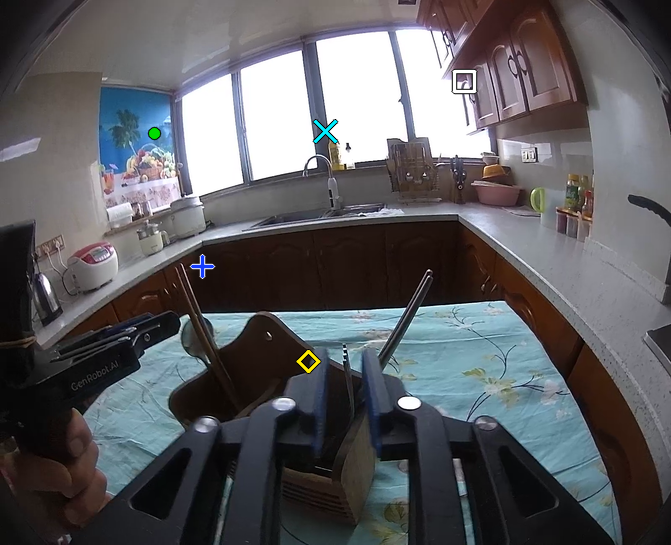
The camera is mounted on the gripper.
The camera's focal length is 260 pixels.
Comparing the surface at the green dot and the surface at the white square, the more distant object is the surface at the green dot.
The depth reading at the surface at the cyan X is 5 ft.
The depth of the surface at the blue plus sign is 4 ft.
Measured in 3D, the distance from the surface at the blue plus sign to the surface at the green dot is 4 ft.
